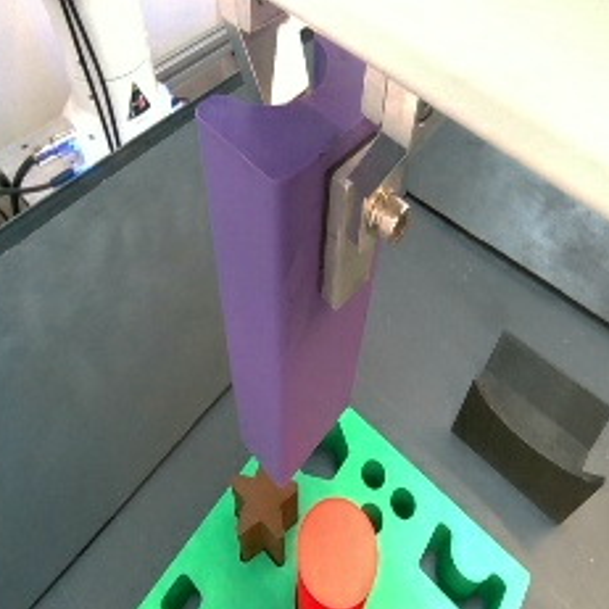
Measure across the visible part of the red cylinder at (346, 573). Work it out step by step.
True size ≈ 4.5 cm
Edge pixels: (299, 573), (375, 573)
Size in the image = 375 − 299 = 76 px
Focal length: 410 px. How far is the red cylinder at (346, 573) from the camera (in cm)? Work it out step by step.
Distance from the camera = focal length × true size ÷ size in the image = 410 × 4.5 ÷ 76 = 24.3 cm
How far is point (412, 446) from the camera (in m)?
0.443
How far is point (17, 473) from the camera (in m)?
0.360
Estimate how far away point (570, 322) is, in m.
0.518
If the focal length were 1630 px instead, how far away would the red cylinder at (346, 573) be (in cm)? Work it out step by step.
Distance from the camera = focal length × true size ÷ size in the image = 1630 × 4.5 ÷ 76 = 96.5 cm
